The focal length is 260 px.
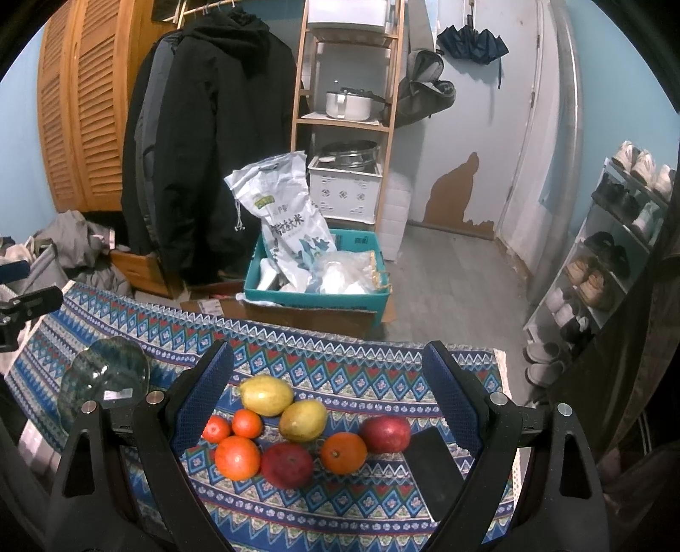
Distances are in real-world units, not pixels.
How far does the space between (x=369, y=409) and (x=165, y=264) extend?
26.33 inches

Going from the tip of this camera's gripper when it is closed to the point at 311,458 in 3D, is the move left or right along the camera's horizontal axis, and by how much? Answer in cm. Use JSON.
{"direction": "left", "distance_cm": 2.4}

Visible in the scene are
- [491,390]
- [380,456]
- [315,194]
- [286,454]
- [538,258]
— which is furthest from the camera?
[538,258]

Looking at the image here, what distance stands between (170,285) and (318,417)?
0.913 meters

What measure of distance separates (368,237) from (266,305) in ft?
1.242

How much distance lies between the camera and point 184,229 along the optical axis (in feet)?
2.105

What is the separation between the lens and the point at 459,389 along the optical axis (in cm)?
7.5

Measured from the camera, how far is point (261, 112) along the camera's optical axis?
0.627 m

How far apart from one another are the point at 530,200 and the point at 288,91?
1.526 m

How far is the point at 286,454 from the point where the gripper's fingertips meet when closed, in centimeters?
25.1

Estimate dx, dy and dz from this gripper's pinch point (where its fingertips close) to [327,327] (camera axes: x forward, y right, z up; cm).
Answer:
(54.2, -0.4, -9.9)

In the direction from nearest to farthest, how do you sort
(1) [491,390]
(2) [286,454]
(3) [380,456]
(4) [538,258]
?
(2) [286,454]
(3) [380,456]
(1) [491,390]
(4) [538,258]

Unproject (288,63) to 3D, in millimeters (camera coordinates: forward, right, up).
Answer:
(704, -143, 754)

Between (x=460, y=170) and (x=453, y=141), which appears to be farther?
(x=460, y=170)

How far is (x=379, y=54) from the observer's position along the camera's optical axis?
715 mm

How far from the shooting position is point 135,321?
459mm

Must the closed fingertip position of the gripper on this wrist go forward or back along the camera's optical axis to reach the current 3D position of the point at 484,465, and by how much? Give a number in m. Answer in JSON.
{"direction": "back", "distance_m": 0.085}

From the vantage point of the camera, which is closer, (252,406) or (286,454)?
(286,454)

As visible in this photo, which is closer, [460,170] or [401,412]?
[401,412]

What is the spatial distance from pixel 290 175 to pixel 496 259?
1449mm

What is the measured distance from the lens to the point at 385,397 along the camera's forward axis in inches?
15.86

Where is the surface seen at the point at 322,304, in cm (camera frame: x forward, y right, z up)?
(61.6, -1.5, -7.0)

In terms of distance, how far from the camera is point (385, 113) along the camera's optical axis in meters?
0.753

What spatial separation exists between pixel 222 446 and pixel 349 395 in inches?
8.76

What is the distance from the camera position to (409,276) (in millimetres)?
1259

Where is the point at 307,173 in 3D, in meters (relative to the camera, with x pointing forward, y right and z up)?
(0.748, -0.063, 0.307)

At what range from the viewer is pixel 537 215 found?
1217 mm
